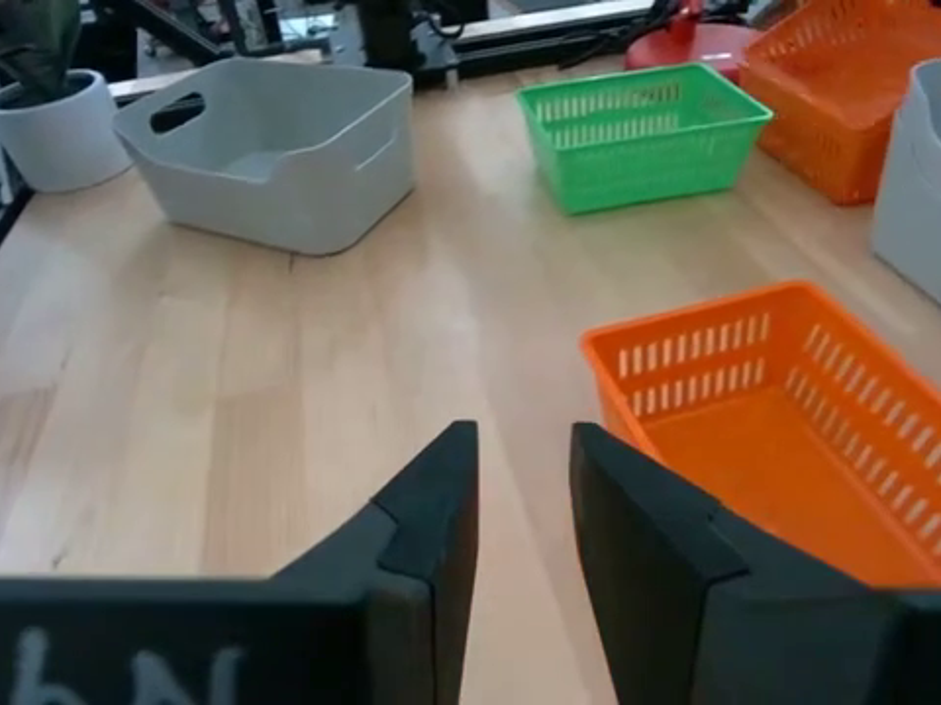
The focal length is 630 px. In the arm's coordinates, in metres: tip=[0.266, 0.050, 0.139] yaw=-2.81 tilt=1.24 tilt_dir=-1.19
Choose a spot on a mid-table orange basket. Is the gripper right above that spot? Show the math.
Mid-table orange basket: pixel (822, 431)
Going straight down, the gripper lands: below the image
Offset right in the image ≈ 0.134 m
Offset up in the image ≈ 0.124 m
Image right, in the arm's axes = (cos(yaw), sin(yaw)) = (cos(-2.81), sin(-2.81)) = (-0.946, -0.326)
Image up, in the arm's axes = (-sin(yaw), cos(yaw)) = (0.326, -0.946)
Move = offset right × image right + offset up × image up = 0.134 × (-0.946, -0.326) + 0.124 × (0.326, -0.946) = (-0.086, -0.161) m
Target = tip + move = (0.266, 0.050) + (-0.086, -0.161) = (0.180, -0.111) m
Length of the move = √((-0.086)² + (-0.161)²) = 0.183 m
Lined up (within 0.02 m)? 0.183 ≥ 0.02, so no
